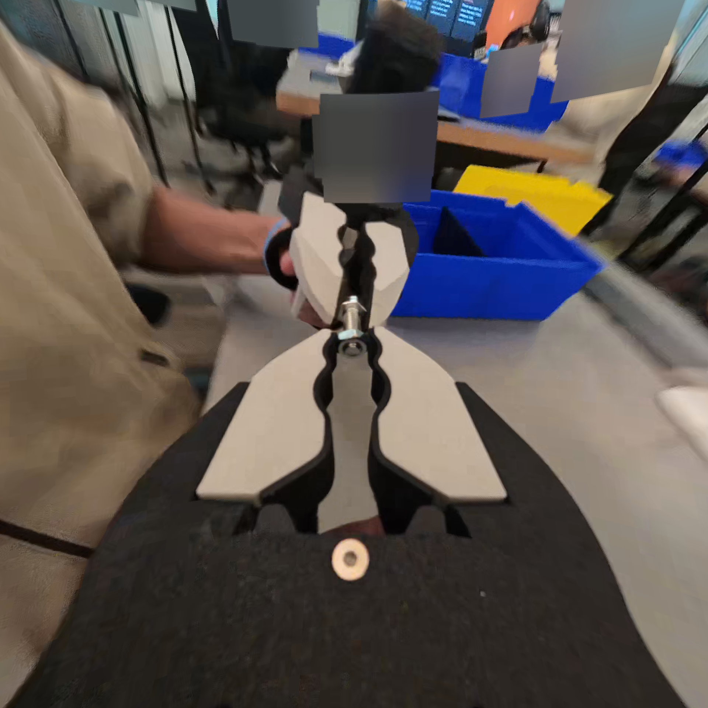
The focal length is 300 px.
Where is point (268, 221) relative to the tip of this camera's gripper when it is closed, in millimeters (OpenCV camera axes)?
(-92, -135, 180)

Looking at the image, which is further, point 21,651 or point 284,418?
point 21,651

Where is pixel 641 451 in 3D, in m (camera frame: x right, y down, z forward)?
(0.304, 0.103, 0.314)

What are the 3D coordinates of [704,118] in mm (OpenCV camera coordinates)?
(2482, -1670, 2103)

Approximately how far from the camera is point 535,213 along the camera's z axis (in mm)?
486

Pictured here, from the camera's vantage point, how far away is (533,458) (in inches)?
2.80

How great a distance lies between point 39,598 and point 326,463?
0.27 meters

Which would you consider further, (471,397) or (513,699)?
(471,397)

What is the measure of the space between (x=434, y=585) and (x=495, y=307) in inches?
16.88

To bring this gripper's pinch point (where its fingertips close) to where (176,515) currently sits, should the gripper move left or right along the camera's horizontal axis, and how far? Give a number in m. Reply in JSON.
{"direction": "left", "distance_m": 0.035}

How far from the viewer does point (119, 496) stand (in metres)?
0.25

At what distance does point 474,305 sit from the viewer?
0.41 metres

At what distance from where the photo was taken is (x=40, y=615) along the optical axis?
19.3 cm

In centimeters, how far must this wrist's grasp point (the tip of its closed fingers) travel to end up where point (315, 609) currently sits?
11.0

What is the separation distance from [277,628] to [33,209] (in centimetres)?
32.5

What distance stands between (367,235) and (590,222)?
1.46 meters

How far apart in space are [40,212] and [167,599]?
0.31 m

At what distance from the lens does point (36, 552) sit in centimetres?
20.0

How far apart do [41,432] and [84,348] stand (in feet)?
0.24

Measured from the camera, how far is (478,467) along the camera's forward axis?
69 mm

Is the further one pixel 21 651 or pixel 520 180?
pixel 520 180

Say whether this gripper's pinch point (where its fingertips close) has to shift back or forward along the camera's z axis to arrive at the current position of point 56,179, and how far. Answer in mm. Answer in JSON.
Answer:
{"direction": "forward", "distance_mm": 90}

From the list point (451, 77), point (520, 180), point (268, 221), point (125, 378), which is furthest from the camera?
point (451, 77)

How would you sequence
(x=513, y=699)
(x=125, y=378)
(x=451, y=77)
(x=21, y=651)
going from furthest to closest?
(x=451, y=77)
(x=125, y=378)
(x=21, y=651)
(x=513, y=699)

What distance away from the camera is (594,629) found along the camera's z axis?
4.5 cm

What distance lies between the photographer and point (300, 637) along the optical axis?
0.135 feet

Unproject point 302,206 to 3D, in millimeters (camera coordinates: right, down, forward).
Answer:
(-29, -84, 169)
